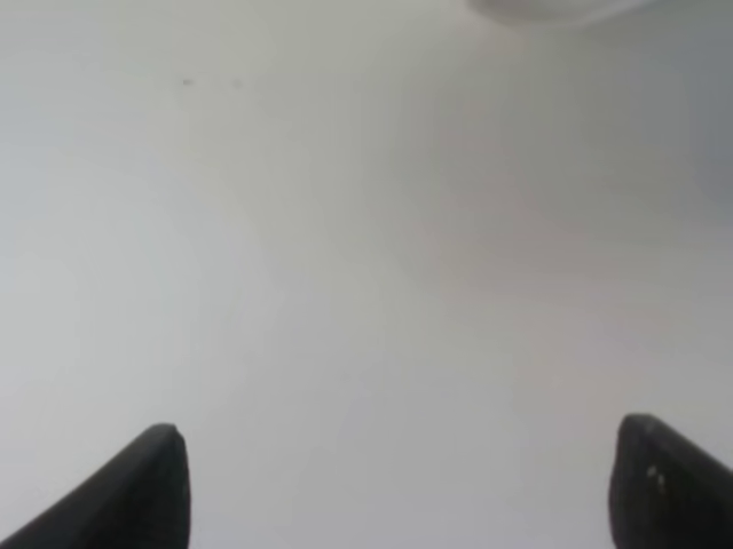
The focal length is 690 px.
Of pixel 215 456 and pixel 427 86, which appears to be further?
pixel 215 456

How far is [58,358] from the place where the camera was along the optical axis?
201 millimetres

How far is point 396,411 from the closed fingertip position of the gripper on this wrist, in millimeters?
75

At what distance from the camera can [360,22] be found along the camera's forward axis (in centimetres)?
16.6

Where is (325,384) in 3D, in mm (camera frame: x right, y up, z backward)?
(-13, -30, -198)

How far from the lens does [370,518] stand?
0.211 metres

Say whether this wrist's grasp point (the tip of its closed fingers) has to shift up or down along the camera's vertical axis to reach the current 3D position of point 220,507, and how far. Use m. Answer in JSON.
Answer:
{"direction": "down", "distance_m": 0.040}

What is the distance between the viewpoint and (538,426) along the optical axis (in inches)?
7.81

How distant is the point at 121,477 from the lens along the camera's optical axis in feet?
0.324

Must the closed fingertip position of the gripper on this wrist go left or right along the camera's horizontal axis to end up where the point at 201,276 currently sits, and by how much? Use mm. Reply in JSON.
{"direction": "left", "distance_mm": 51}

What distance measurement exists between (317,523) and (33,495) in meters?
0.087

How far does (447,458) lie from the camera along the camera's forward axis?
203 mm

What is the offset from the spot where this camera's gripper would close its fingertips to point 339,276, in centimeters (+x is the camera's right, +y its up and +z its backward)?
(-1.2, 3.1, -6.3)

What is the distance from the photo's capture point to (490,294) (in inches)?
7.33

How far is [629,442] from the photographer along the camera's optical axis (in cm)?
11.4

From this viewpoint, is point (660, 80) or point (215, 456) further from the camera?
point (215, 456)

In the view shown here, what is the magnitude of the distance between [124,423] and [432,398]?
0.091 metres

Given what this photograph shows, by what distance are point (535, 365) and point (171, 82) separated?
0.121 meters

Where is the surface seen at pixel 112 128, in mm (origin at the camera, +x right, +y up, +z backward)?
(-66, 38, -177)

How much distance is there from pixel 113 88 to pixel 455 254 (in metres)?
0.096

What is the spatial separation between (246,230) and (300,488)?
81 millimetres

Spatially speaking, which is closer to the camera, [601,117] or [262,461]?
[601,117]

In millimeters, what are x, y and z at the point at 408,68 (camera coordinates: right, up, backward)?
(9, 51, -169)

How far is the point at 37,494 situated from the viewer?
21.4 cm

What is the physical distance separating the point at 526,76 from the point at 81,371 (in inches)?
5.76
